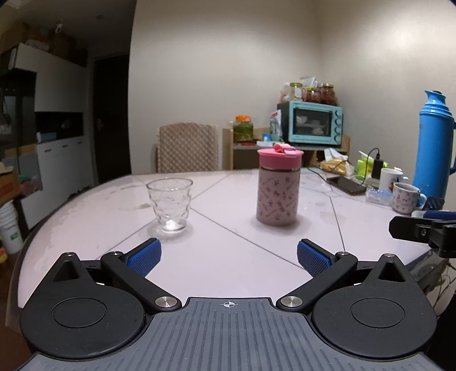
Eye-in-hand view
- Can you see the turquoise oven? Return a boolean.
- True
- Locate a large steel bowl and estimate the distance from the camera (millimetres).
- I can't tell, because I don't see any large steel bowl.
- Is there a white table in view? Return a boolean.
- True
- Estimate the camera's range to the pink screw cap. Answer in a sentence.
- The distance between the lens and the pink screw cap is 368 mm.
